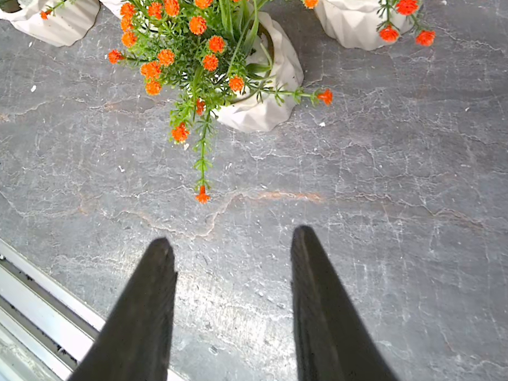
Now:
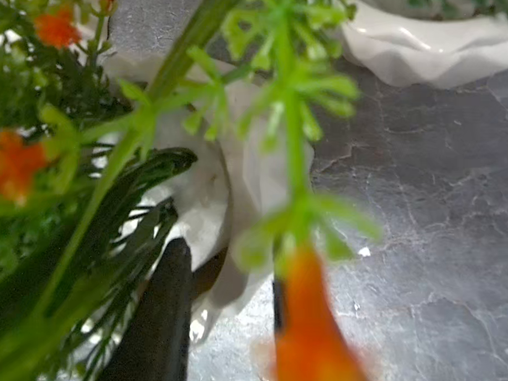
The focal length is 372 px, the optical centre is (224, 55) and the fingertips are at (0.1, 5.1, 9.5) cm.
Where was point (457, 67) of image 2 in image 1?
[363, 21]
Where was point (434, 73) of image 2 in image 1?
[355, 24]
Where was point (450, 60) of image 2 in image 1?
[360, 16]
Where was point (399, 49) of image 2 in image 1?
[342, 12]
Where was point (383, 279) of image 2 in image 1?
[329, 136]
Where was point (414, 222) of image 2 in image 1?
[347, 110]
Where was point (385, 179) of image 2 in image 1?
[336, 91]
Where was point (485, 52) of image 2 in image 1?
[371, 14]
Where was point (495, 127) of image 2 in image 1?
[388, 70]
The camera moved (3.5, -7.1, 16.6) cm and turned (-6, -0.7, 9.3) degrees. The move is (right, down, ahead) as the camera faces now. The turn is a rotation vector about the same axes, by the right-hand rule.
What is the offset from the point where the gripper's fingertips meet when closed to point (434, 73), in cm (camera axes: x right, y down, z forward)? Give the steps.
Same point in image 1: (355, 24)
Lens distortion: small
Without the rotation = (355, 24) rotated by (6, 0.7, -9.3) degrees = (352, -38)
Parallax in y = -38 - 73 = -111 px
Pixels from centre = -38 - 55 = -93 px
Depth = (focal length · move down - pixels from centre · move ahead) / parallax = (372 · (-7.1) - (-93) · 16.6) / (-111) = (-2641.2 - (-1543.8)) / (-111) = -1097.4 / (-111) = 9.9 cm
Right of the camera = (x - centre x) · depth / focal length = (434 - 224) · 9.9 / 372 = 5.6 cm
Down from the camera = (y - centre y) · depth / focal length = (73 - 55) · 9.9 / 372 = 0.5 cm
From the fingertips = (right, down, depth) - fingertips = (5.6, 0.5, 9.9) - (0.1, 5.1, 9.5) = (5.5, -4.6, 0.4) cm
Is that point where the fingertips would close? no
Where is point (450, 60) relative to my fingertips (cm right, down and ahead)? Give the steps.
Same point in image 1: (360, 16)
Lens distortion: small
Without the rotation = (360, 16) rotated by (6, 0.7, -9.3) degrees = (356, -47)
Parallax in y = -47 - 60 = -107 px
Pixels from centre = -47 - 55 = -102 px
Depth = (focal length · move down - pixels from centre · move ahead) / parallax = (372 · (-7.1) - (-102) · 16.6) / (-107) = (-2641.2 - (-1693.2)) / (-107) = -948 / (-107) = 8.9 cm
Right of the camera = (x - centre x) · depth / focal length = (450 - 224) · 8.9 / 372 = 5.4 cm
Down from the camera = (y - centre y) · depth / focal length = (60 - 55) · 8.9 / 372 = 0.1 cm
From the fingertips = (right, down, depth) - fingertips = (5.4, 0.1, 8.9) - (0.1, 5.1, 9.5) = (5.3, -5.0, -0.6) cm
Is that point where the fingertips would close? no
